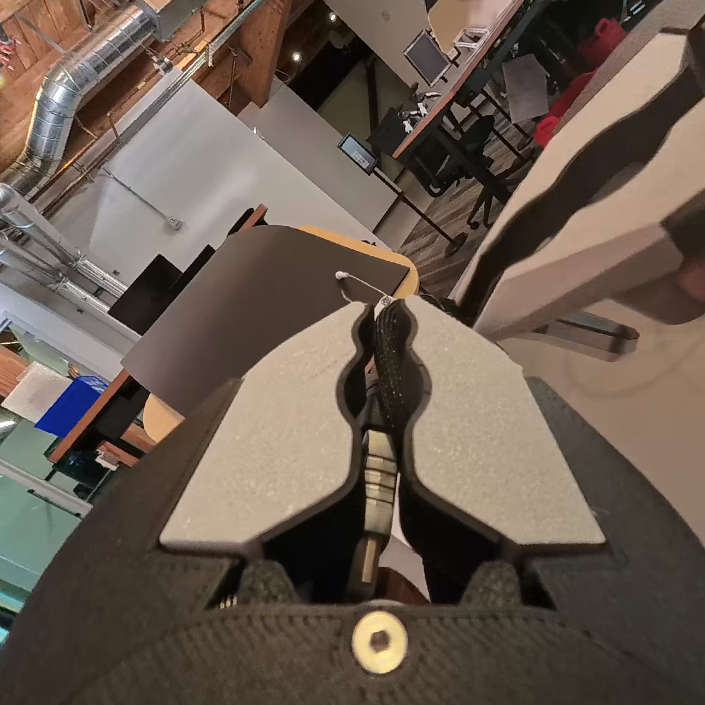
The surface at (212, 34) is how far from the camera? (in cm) ~470.7 cm
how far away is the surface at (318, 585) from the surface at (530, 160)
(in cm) ~364.1 cm
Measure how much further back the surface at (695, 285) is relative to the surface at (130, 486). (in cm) ~4.3 cm
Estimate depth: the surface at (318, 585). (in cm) ~8.5 cm
